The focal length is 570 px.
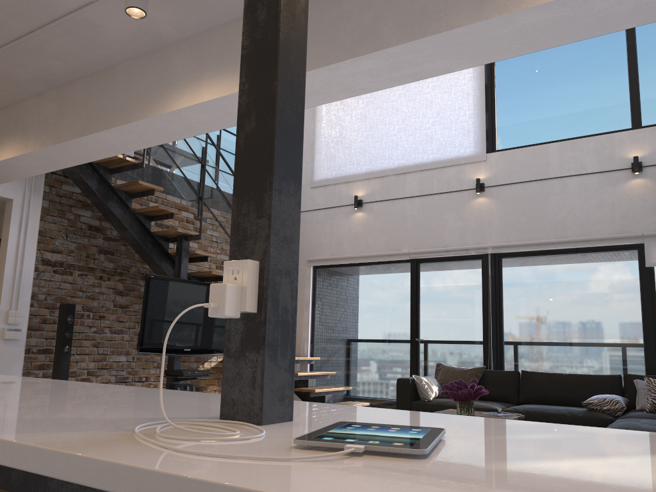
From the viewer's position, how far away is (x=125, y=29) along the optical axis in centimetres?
334

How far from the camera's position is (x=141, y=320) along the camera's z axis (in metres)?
5.33

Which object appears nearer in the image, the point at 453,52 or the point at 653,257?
the point at 453,52

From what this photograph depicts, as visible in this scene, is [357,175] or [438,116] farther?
[357,175]

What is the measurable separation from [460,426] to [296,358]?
6.47 metres

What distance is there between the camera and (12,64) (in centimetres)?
379

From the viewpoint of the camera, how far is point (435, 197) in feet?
24.0

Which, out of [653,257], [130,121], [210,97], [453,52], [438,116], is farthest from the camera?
[438,116]

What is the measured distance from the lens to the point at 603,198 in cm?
623

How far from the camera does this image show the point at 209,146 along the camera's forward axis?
305 inches

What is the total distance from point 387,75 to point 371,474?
8.30 ft

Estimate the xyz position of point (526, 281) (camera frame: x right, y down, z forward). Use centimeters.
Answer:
(231, 31, 662)

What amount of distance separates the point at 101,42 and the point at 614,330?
554 cm

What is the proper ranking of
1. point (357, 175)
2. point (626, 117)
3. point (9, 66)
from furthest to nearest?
point (357, 175)
point (626, 117)
point (9, 66)

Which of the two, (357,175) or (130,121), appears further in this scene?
(357,175)

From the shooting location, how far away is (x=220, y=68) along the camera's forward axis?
3.21 metres

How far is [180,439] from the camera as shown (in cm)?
83

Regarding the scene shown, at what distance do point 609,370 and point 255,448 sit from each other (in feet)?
20.2

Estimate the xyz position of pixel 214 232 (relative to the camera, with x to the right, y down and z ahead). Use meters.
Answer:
(-1.24, -0.24, 6.19)

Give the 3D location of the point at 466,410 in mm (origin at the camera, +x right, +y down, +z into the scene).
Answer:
(1052, 1191, 4331)

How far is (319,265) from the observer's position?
8.19 metres

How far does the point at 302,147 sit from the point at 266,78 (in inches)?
6.0

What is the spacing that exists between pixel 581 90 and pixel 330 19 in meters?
4.84
